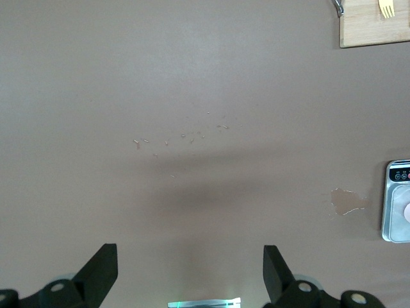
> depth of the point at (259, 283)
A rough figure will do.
65 centimetres.
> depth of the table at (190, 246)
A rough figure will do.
62 centimetres.
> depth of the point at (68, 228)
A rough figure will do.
61 centimetres.
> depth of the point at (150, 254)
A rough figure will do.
63 centimetres.
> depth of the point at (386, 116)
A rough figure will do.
55 centimetres.
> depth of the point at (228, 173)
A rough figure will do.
58 centimetres.
